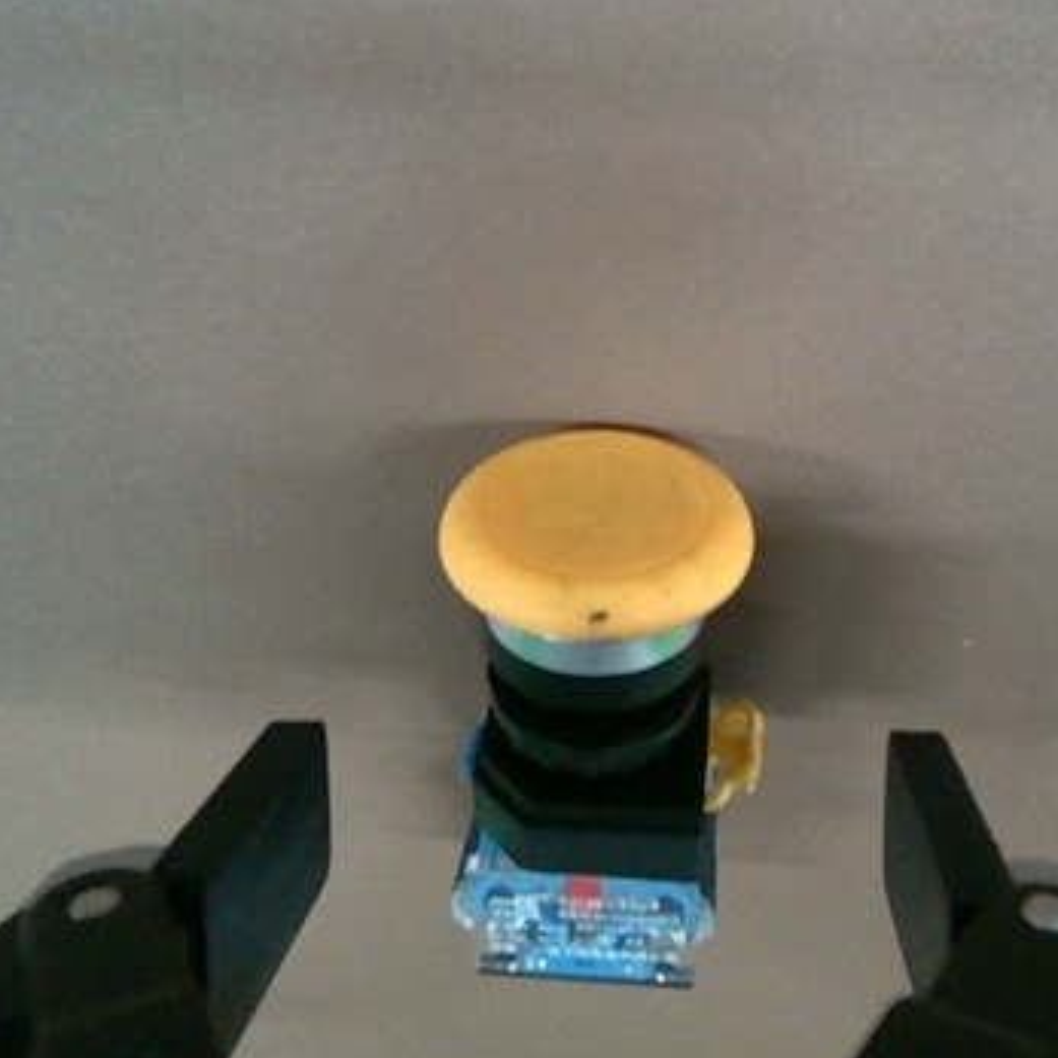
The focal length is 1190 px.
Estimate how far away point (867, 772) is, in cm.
18.7
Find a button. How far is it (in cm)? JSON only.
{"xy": [593, 541], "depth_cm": 14.1}
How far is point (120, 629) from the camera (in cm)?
18.2
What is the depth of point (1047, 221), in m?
0.146
